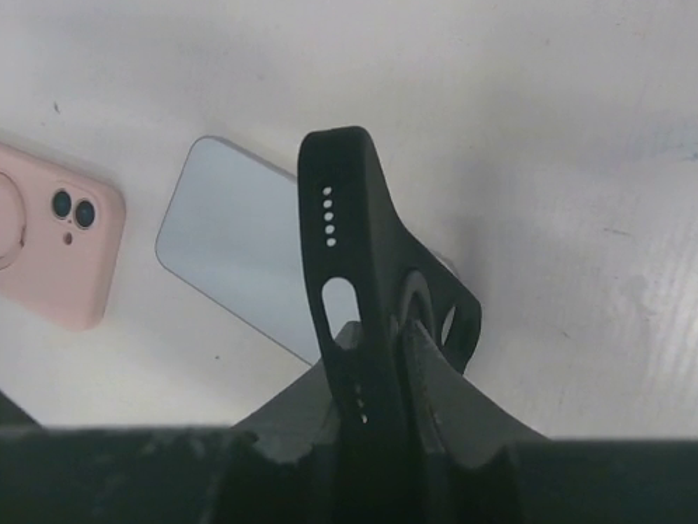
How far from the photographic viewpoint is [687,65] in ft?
0.597

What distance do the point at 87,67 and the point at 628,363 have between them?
0.297 m

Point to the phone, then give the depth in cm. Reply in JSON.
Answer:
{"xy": [238, 245], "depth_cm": 25.7}

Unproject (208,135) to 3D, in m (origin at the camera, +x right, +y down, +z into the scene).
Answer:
(-0.067, -0.061, 0.267)

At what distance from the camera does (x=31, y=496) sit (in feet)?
0.109

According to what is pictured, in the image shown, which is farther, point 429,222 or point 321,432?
point 429,222

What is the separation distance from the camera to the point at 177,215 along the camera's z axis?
273mm

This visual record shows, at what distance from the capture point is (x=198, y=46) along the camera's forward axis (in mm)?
268

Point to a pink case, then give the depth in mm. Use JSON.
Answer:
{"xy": [21, 223], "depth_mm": 321}

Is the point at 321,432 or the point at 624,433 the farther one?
the point at 624,433

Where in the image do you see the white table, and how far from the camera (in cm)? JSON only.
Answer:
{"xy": [610, 94], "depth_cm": 19.3}

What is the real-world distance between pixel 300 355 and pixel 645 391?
0.144 m

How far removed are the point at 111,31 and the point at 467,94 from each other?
19.2cm

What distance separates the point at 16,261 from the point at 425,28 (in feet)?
0.858

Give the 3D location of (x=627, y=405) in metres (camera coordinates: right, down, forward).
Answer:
(0.103, 0.053, 0.194)

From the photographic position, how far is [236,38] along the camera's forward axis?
0.848 ft

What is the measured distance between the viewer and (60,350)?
315 mm

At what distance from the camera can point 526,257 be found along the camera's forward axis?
0.208m

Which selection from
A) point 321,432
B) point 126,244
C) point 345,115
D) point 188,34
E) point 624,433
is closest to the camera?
point 321,432

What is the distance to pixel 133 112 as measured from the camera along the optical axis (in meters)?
0.286
